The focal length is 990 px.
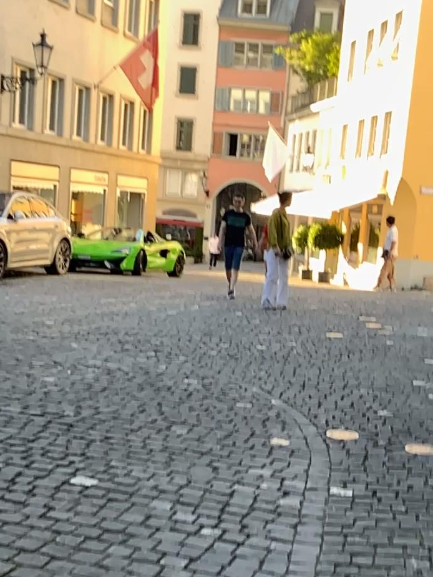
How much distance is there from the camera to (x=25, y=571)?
323cm

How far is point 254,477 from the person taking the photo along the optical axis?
4.59 m

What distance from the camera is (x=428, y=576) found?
341cm

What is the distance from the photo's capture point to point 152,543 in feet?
11.9

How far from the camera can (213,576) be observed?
334 centimetres
